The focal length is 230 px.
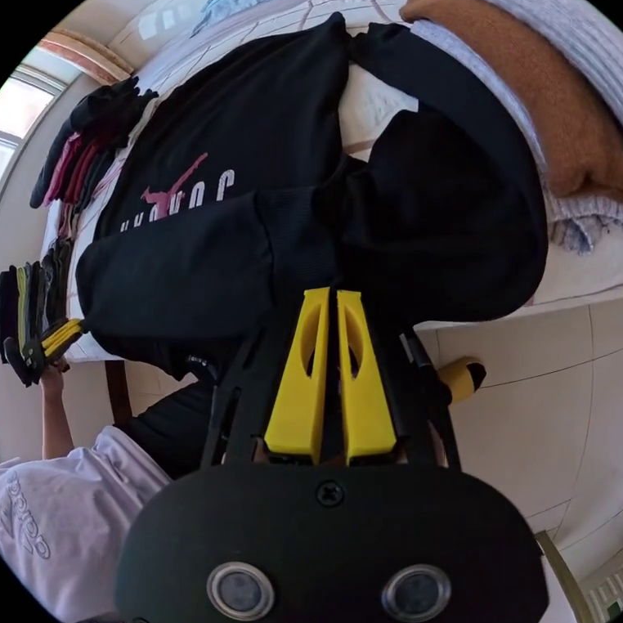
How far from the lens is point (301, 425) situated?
0.062 m

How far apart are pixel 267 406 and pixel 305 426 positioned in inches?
0.54

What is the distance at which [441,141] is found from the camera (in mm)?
126

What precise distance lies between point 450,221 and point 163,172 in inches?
16.28

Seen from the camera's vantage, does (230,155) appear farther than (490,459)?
No

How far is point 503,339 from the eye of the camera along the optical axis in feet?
1.941

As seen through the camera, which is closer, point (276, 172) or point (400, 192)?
point (400, 192)

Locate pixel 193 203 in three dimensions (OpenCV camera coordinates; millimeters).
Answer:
(-155, -139, 259)

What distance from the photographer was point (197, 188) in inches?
10.21

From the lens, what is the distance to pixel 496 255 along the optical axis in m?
0.115

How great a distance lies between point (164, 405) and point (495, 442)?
3.344ft

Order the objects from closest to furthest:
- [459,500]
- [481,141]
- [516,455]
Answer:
1. [459,500]
2. [481,141]
3. [516,455]

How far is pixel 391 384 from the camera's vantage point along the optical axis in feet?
0.232

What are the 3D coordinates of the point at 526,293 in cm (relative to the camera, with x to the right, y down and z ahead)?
(14.2, -1.4, 10.9)

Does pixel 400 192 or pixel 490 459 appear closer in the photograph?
pixel 400 192

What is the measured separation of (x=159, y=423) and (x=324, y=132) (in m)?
0.486

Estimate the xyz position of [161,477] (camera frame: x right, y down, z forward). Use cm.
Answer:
(-24.3, 25.1, 25.6)

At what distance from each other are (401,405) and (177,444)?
40.0cm

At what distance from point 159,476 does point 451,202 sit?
489 millimetres

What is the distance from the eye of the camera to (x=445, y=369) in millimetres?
622

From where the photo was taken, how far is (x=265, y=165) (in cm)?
22.1

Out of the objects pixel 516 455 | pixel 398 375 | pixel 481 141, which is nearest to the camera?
pixel 398 375

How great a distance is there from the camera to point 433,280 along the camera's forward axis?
5.40 inches
